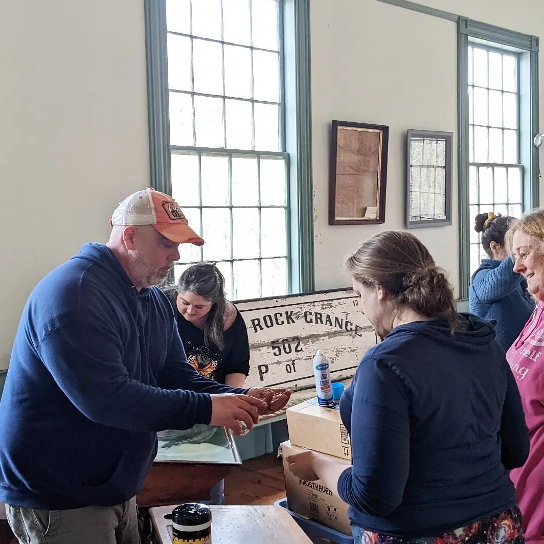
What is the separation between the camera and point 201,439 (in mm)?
3054

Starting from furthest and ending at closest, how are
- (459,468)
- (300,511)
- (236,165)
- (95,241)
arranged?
(236,165)
(95,241)
(300,511)
(459,468)

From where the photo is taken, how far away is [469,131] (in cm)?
722

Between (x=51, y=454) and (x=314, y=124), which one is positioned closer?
(x=51, y=454)

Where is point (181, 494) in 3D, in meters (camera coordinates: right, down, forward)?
(-0.37, 0.90, 2.94)

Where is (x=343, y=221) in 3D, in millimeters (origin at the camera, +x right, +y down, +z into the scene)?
(579, -409, 5800)

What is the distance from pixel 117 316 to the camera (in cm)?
207

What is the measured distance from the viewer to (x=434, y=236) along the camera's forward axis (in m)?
6.71

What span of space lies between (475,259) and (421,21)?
8.04 feet

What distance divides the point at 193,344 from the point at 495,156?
509 centimetres

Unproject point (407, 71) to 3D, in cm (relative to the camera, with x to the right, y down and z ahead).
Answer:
(120, -178, 631)

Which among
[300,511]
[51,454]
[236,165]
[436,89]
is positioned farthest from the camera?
[436,89]

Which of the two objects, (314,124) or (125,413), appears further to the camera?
(314,124)

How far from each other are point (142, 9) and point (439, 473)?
3.74 metres

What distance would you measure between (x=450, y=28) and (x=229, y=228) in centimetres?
318

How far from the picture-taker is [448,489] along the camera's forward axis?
167cm

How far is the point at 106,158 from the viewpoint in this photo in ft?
14.4

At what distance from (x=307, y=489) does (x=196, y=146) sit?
271 centimetres

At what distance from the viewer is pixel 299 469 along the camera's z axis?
9.97 feet

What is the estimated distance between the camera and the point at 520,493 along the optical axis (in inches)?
83.0

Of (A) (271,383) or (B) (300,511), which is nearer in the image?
(B) (300,511)

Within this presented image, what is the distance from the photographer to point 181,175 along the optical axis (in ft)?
16.1

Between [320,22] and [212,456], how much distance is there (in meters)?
3.85
